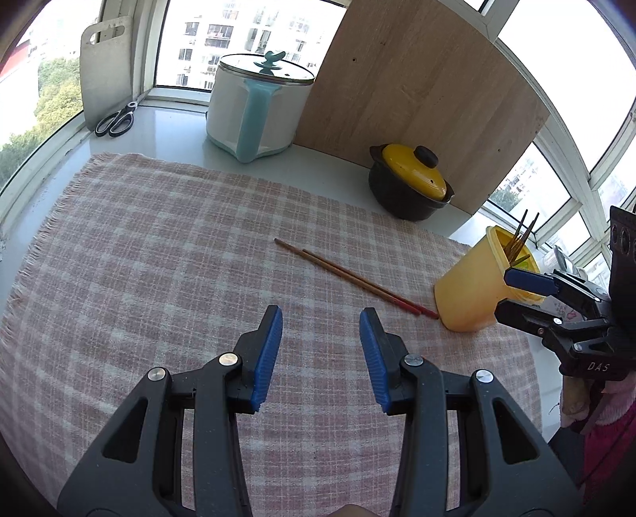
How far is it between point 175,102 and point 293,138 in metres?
0.31

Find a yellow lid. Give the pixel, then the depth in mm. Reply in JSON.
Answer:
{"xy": [412, 170], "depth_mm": 378}

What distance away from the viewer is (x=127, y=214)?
0.788 feet

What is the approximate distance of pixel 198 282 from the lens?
23.6 centimetres

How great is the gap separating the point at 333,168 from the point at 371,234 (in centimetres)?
16.7

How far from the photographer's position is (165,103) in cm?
40.7

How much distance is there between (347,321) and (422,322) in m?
0.12

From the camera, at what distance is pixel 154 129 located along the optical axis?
352mm

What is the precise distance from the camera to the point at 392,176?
0.38 meters

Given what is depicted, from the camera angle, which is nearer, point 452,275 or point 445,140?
point 452,275

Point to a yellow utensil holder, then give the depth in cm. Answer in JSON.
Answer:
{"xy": [473, 286], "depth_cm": 27.5}

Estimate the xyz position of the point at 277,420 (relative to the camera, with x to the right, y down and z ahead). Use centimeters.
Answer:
(-3.8, 15.6, 18.5)

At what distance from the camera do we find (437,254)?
1.368 ft

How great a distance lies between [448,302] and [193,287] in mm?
334

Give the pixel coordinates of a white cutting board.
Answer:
(105, 68)

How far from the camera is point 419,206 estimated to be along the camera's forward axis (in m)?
0.40

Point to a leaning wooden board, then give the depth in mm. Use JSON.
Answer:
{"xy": [417, 92], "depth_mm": 374}

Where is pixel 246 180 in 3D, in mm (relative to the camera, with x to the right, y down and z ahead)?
(-109, -107, 348)

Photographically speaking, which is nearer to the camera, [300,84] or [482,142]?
[300,84]

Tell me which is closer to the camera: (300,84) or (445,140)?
(300,84)

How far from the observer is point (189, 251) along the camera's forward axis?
9.88 inches

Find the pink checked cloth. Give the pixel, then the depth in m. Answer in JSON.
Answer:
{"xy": [159, 247], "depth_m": 0.237}
